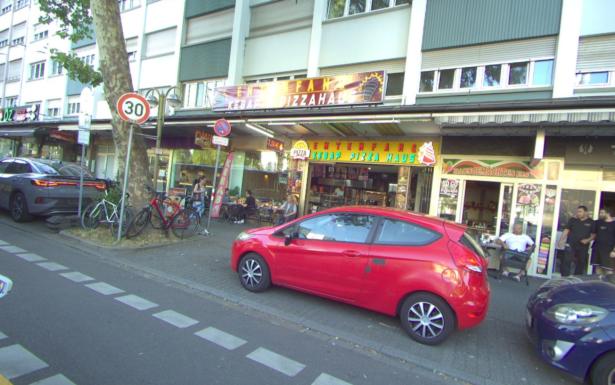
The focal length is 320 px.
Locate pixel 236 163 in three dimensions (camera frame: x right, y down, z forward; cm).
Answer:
(-304, -153, 1324)

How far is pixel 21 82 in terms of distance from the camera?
23667mm

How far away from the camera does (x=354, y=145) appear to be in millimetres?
10254

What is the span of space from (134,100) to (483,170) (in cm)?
853

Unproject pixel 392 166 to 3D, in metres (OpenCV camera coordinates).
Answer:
(2.60, -1.05, 9.82)

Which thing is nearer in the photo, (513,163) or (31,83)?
(513,163)

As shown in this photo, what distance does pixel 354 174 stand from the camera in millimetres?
13841

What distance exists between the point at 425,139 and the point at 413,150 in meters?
0.47

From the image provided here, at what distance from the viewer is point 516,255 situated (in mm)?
6909

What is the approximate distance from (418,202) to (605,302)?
9999mm

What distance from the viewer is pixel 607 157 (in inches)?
284

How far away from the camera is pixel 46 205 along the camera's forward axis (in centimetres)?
772

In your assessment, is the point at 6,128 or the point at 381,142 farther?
the point at 6,128

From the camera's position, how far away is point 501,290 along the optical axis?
632 cm

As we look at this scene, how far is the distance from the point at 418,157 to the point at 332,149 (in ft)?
9.28

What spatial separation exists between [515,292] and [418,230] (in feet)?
12.5

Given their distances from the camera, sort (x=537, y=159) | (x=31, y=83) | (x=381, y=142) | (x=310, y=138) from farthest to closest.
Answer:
(x=31, y=83) → (x=310, y=138) → (x=381, y=142) → (x=537, y=159)

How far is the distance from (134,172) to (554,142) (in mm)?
9859

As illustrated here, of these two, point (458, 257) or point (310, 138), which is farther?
point (310, 138)

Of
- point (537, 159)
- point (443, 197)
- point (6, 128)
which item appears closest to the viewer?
point (537, 159)

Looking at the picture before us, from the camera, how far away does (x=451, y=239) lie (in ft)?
12.2

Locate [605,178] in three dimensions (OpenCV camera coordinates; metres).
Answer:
(7.30, -0.53, 7.79)

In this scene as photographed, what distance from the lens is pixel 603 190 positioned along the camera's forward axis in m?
7.78
